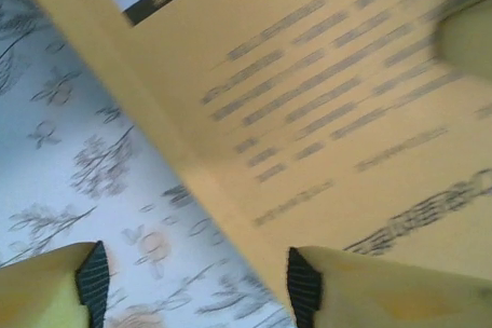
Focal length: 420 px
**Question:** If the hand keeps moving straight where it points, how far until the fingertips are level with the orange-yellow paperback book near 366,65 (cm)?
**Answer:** About 5.1 cm

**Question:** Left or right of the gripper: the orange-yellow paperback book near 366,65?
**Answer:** Right

